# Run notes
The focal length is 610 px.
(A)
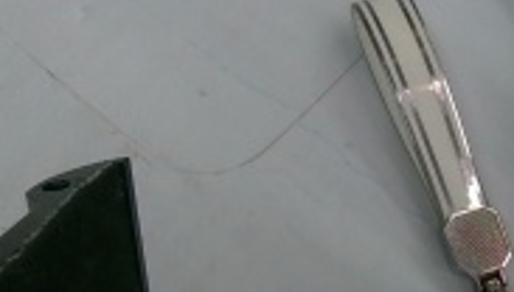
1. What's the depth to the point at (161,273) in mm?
178mm
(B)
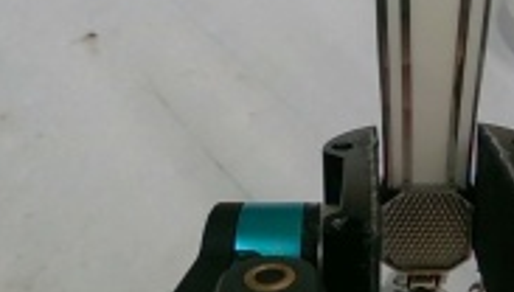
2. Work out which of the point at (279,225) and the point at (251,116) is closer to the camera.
The point at (279,225)
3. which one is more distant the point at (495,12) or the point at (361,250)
The point at (495,12)
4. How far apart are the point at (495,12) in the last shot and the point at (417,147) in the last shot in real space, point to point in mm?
189mm
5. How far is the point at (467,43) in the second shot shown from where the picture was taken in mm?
88mm
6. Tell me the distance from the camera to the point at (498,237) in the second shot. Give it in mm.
84mm
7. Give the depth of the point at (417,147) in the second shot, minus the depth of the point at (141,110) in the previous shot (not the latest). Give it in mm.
-107mm
